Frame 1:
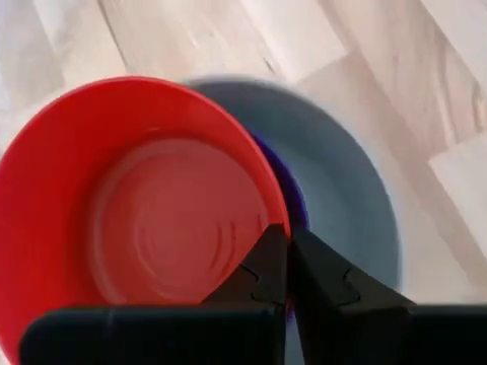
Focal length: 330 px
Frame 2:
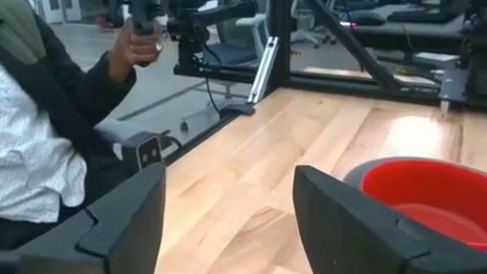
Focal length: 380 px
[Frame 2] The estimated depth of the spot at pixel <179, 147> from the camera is 55 cm.
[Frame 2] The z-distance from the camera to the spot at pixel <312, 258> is 10 cm.
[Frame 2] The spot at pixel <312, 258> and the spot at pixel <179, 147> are 47 cm apart.
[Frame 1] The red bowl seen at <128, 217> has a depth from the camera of 16 cm.
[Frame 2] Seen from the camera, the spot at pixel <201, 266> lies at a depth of 35 cm.
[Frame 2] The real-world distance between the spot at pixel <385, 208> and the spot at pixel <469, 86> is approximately 70 cm.
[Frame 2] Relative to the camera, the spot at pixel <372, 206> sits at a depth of 8 cm.
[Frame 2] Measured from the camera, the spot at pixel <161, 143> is 50 cm away.
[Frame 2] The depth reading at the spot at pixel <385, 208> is 8 cm.
